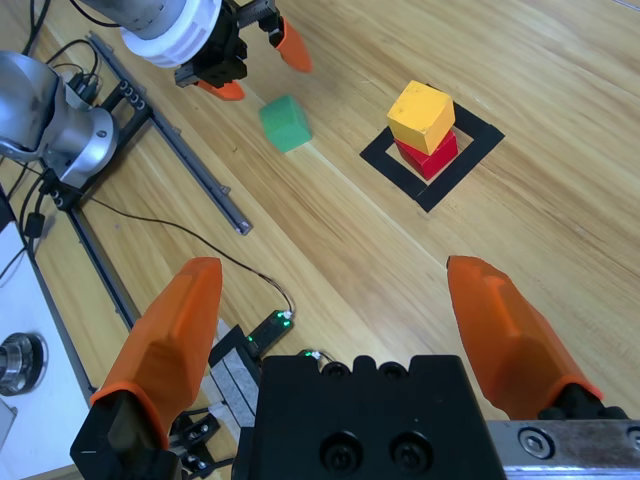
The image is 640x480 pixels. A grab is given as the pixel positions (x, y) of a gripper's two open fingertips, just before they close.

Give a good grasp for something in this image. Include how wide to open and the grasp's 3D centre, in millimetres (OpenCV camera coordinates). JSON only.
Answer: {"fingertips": [[269, 149], [310, 107]], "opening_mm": 68, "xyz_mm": [-35, -140, 457]}

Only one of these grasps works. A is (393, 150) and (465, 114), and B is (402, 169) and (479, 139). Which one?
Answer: A

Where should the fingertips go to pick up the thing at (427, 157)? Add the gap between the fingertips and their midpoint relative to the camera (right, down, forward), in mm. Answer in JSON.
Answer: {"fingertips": [[390, 98], [458, 155]], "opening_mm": 90, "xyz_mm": [92, -111, 351]}

